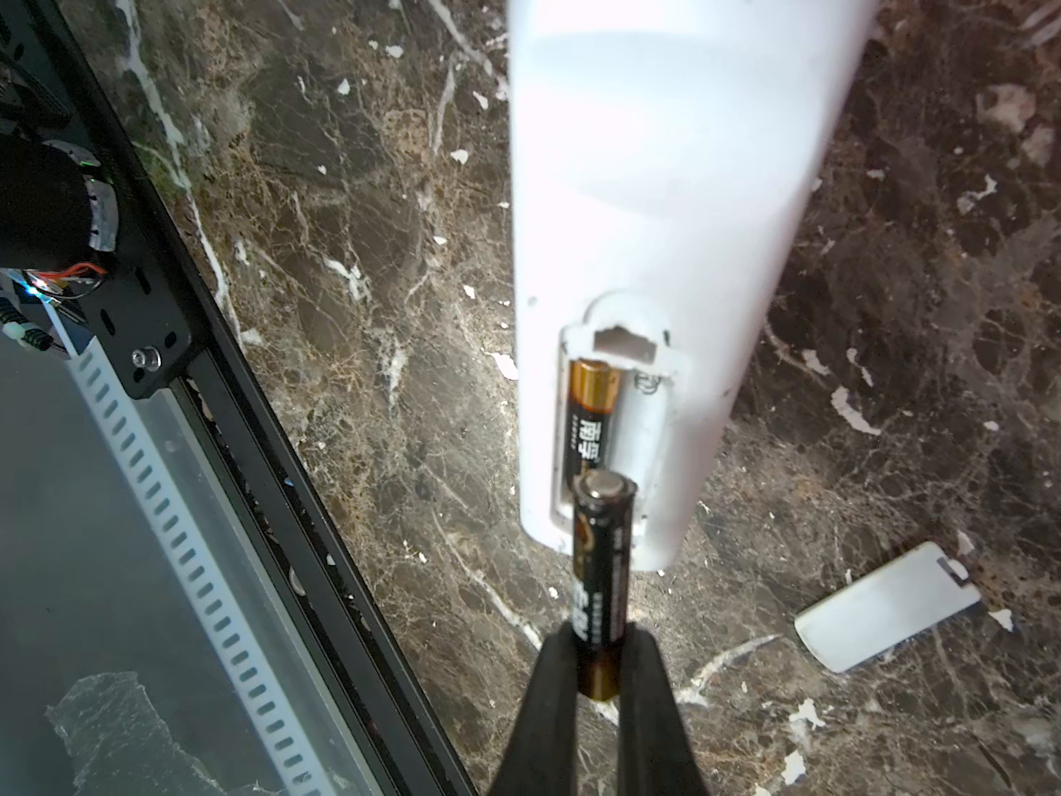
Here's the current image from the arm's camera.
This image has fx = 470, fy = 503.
Would a gripper nudging the marble straight to the image's closest side edge push it right or left? right
To get the battery at (605, 493) sharp after focusing on the marble, would the focus have to move closer in? yes
At a constant speed, which of the battery at (605, 493) or the marble would the camera reach later if heading straight for it? the marble
Making a two-panel strip of the battery at (605, 493) and the marble arranged as they are in the photo, which panel goes on the right, the marble or the battery at (605, 493)? the marble
Suppose the image is rotated 180 degrees. Which of the marble or the battery at (605, 493) would end up nearer the top edge? the battery
